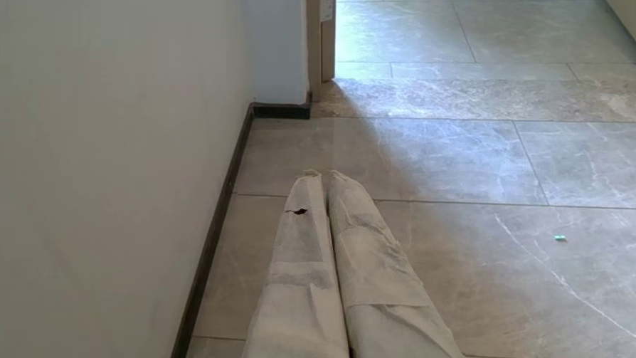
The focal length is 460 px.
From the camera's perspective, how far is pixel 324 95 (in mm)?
1553

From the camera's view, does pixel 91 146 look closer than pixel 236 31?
Yes

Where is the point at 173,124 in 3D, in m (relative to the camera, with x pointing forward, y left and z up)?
(0.791, 0.249, 0.092)

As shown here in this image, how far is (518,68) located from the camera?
1684 mm

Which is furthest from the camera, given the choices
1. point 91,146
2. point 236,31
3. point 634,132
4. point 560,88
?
point 560,88

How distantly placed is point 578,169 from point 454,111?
0.385 m

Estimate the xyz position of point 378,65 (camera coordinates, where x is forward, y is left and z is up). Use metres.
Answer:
(1.726, -0.212, 0.405)

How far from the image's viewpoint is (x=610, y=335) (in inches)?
34.28

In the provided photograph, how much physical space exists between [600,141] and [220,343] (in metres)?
1.149

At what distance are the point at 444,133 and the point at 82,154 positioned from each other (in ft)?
3.520

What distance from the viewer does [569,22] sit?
1.990 metres

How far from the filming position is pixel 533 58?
1.742 m

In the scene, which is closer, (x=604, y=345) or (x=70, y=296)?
(x=70, y=296)

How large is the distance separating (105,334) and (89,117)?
26.9 centimetres

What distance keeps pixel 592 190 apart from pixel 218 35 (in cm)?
96.6

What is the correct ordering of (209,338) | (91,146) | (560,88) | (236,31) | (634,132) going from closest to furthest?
(91,146), (209,338), (236,31), (634,132), (560,88)

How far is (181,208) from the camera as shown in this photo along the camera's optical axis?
83.8 cm

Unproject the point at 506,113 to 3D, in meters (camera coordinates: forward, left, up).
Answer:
(1.454, -0.559, 0.192)

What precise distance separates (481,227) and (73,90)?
0.892 metres

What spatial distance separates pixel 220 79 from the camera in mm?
1075

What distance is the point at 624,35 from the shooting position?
188.6 cm

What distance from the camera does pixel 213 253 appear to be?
1.016m

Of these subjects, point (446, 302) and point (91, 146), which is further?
point (446, 302)
